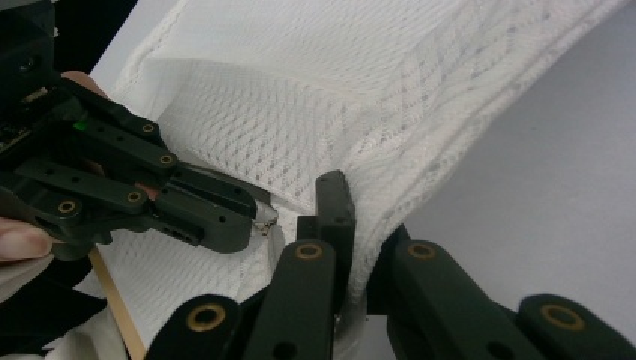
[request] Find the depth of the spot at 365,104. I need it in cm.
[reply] About 15.1 cm.
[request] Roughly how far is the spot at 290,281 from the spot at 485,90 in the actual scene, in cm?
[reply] roughly 7.3 cm
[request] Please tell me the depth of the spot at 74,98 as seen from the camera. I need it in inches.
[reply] Maybe 5.9 in.
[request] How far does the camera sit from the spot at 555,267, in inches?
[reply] About 4.0 in.
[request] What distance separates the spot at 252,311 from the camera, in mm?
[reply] Looks like 62 mm.
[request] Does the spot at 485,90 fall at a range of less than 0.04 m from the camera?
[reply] No.
